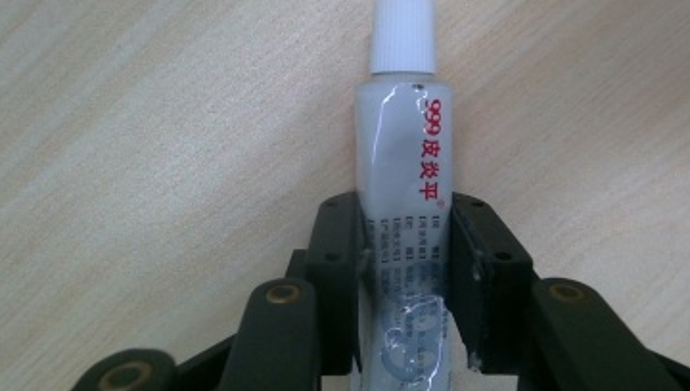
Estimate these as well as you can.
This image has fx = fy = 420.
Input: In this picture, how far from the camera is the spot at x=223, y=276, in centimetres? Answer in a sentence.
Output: In camera coordinates, the spot at x=223, y=276 has a depth of 11.1 centimetres.
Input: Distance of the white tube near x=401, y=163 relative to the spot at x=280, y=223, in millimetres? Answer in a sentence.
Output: The white tube near x=401, y=163 lies at a distance from the spot at x=280, y=223 of about 39 millimetres.
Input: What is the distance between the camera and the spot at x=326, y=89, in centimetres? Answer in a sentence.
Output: The estimated depth of the spot at x=326, y=89 from the camera is 10.4 centimetres.
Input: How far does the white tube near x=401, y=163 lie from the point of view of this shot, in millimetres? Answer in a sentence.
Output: From the lens, the white tube near x=401, y=163 is about 87 millimetres away.
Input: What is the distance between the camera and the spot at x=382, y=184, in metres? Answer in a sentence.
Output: From the lens, the spot at x=382, y=184 is about 0.088 metres away.
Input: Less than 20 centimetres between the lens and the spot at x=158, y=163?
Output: yes
